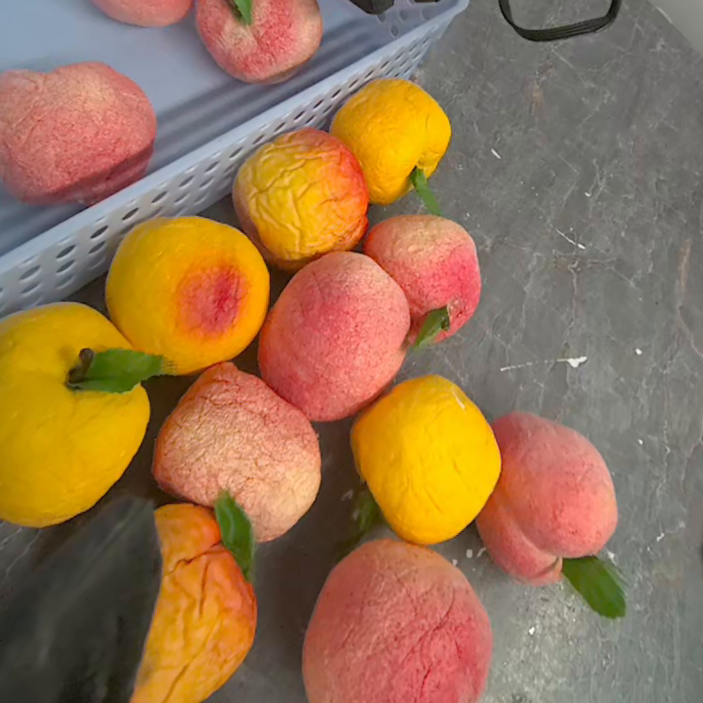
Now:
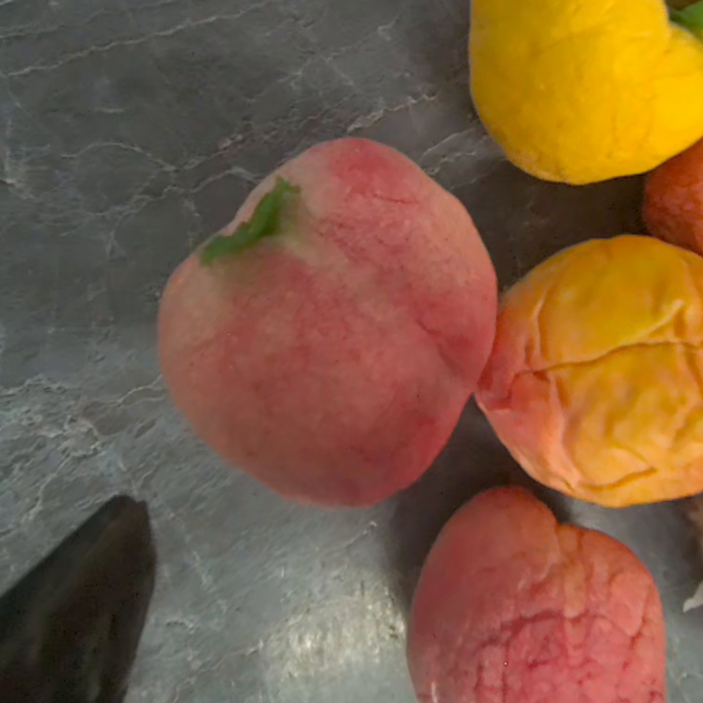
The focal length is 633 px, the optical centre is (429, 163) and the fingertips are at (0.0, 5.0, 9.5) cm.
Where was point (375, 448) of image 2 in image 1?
out of view
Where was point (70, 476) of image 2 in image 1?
out of view
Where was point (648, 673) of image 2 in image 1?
out of view
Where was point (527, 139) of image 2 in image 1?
[17, 514]
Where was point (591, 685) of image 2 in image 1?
out of view
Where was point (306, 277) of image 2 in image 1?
out of view
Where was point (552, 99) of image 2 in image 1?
[9, 487]
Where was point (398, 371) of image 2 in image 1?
out of view
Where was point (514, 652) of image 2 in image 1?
out of view
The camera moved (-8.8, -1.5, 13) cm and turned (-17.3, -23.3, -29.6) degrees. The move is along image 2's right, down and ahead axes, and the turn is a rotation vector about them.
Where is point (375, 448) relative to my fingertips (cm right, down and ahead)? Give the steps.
Same point in image 1: out of view, so can't triangulate
Depth by eye ≈ 12.1 cm
Right of the camera ≈ -1.0 cm
Down from the camera ≈ 5.1 cm
Offset = (right, down, depth) - fingertips = (-1.0, 5.1, 12.1) - (0.0, 5.0, 9.5) = (-1.0, 0.1, 2.6) cm
Would closing now pinch that exact spot? no
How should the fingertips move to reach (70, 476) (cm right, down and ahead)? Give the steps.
Same point in image 1: out of view, so can't triangulate
Depth by eye ≈ 16.4 cm
Right of the camera ≈ -9.3 cm
Down from the camera ≈ 7.6 cm
Offset = (right, down, depth) - fingertips = (-9.3, 7.6, 16.4) - (0.0, 5.0, 9.5) = (-9.3, 2.6, 6.9) cm
Would closing now pinch that exact spot? no
